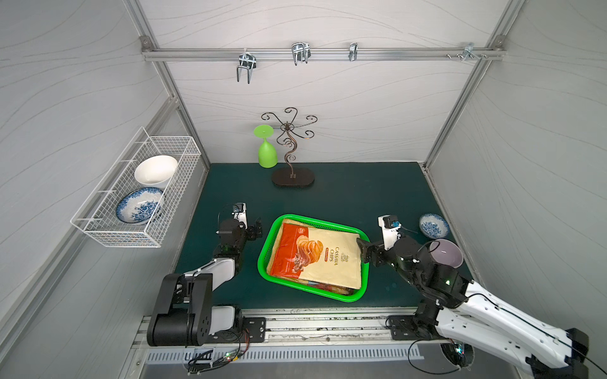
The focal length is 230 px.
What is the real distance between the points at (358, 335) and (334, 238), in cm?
31.4
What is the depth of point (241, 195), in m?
1.130
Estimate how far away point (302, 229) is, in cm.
84.6
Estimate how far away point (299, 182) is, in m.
1.151
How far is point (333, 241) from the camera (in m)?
0.835
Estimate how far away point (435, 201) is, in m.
1.107
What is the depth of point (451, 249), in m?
0.893
